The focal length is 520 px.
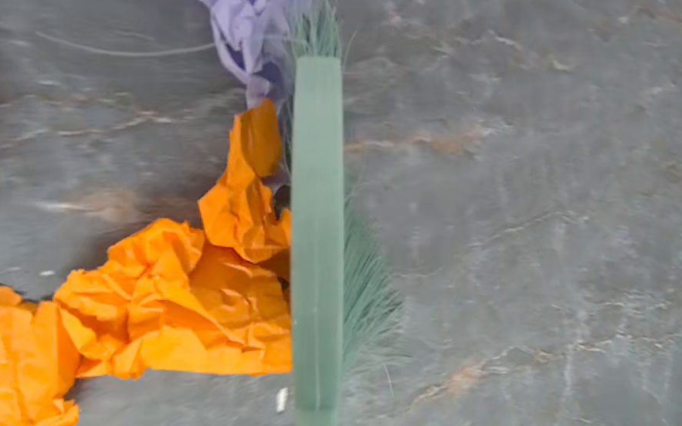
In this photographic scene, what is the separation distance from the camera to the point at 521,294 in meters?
0.25

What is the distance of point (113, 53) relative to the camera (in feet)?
0.57

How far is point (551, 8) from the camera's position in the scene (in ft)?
0.79

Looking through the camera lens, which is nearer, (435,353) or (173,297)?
(173,297)

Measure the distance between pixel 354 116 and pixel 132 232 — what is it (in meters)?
0.10

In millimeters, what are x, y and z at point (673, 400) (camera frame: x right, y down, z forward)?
(181, 96, 289)

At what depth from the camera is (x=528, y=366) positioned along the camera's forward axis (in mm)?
250

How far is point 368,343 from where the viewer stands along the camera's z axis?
0.22 metres

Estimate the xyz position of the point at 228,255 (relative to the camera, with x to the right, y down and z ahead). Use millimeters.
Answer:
(-38, 14, 173)

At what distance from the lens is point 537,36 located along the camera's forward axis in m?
0.24

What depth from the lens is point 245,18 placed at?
0.18 meters

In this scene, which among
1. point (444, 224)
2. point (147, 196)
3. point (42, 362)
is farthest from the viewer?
point (444, 224)

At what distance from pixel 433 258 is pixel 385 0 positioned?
10.2cm

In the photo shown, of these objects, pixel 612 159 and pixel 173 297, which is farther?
pixel 612 159

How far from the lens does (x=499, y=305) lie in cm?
24.2

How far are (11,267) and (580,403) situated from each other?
26.0 cm
